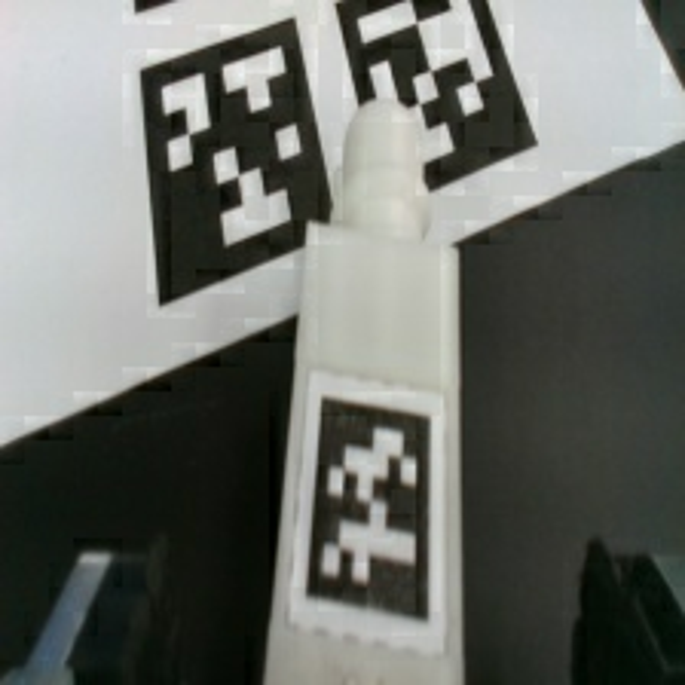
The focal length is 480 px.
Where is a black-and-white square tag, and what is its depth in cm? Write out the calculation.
Pixel: (236, 166)
Edges: (151, 176), (319, 143)
Apparent span = √((319 − 151)² + (176 − 143)²) = 171 px
Physical span ≈ 4.8 cm
Distance from the camera = focal length × physical span / apparent span = 480 × 4.8 / 171 = 13.5 cm
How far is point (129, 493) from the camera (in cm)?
11.1
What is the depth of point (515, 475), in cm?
11.4
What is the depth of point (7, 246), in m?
0.129
